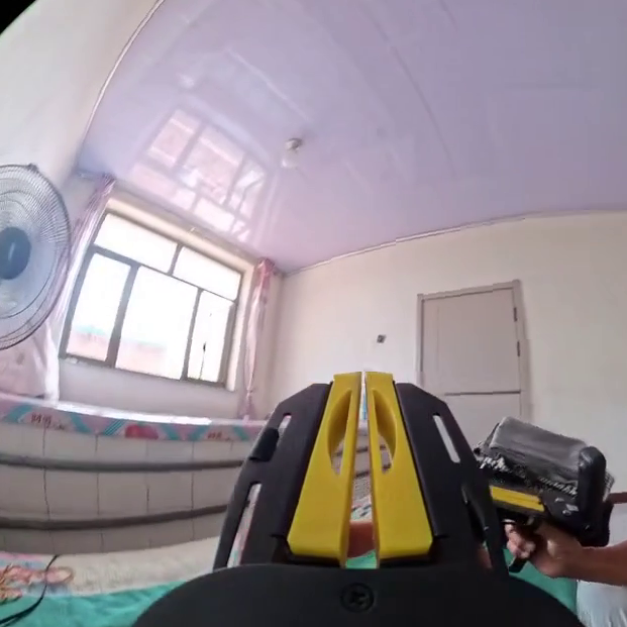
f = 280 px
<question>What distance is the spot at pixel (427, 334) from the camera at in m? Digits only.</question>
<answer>3.57</answer>
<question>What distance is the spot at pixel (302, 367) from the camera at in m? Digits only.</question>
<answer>4.71</answer>
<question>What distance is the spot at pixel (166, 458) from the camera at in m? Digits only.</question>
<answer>1.40</answer>
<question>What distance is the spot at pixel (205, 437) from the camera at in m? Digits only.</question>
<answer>1.62</answer>
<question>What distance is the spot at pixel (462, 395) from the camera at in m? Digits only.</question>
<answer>3.02</answer>
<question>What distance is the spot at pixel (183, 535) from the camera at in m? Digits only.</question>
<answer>1.29</answer>
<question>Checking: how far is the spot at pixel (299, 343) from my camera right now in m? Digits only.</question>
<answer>4.91</answer>
